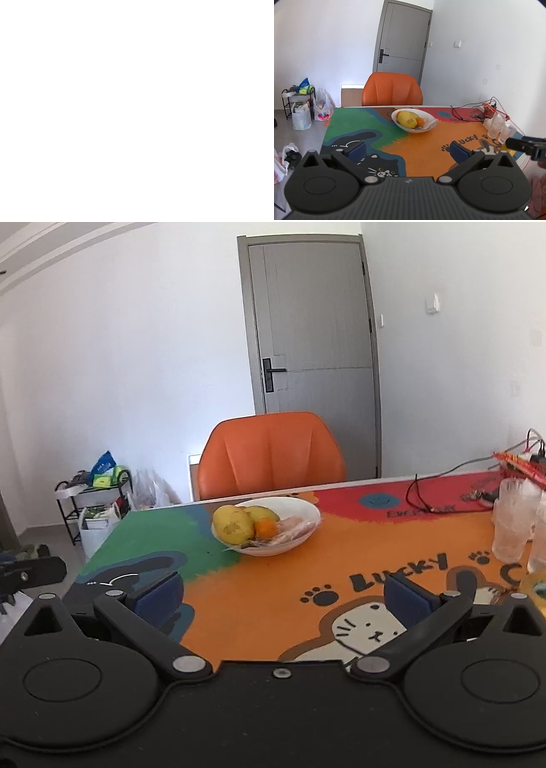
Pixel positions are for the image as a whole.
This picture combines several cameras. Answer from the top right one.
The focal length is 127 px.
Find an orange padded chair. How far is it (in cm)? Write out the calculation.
Location: (392, 89)
Endpoints: (362, 89), (420, 88)
Span in the image = √((420 − 362)² + (89 − 88)²) = 58 px
True span ≈ 44.7 cm
Depth = focal length × true span / span in the image = 127 × 44.7 / 58 = 97.9 cm
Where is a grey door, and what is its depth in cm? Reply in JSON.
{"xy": [403, 39], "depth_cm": 184.1}
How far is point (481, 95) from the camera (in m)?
1.075
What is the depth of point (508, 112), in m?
0.796
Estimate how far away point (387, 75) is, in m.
0.978
